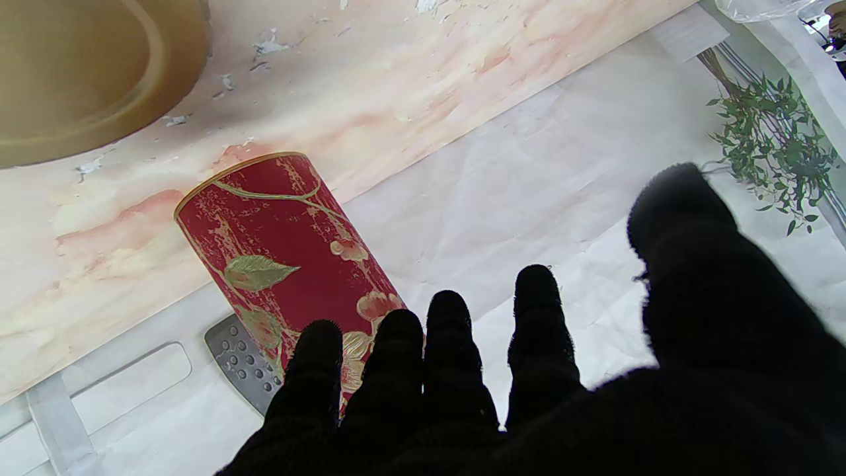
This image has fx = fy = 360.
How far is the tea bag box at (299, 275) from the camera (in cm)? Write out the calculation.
True size ≈ 9.5 cm
Endpoints: (238, 316), (359, 236)
Size in the image = √((359 - 238)² + (316 - 236)²) = 145 px
Depth = focal length × true size / size in the image = 360 × 9.5 / 145 = 23.6 cm
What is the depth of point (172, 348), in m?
0.398
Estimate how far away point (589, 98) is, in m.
0.629
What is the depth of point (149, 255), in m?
0.266
